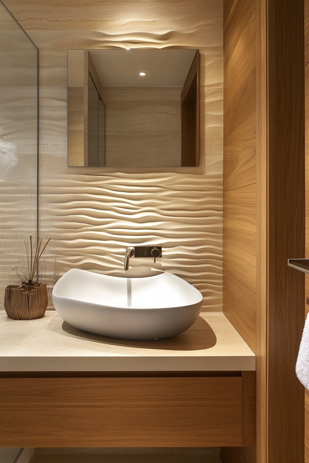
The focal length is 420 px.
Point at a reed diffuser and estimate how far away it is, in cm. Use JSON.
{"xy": [28, 290], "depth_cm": 145.4}
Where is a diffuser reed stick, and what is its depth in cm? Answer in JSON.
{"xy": [33, 257], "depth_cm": 155.2}
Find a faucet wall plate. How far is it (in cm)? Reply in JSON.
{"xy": [145, 251], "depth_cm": 156.6}
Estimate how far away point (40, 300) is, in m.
1.451
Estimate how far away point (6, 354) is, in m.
1.172
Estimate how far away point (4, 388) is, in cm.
116.4
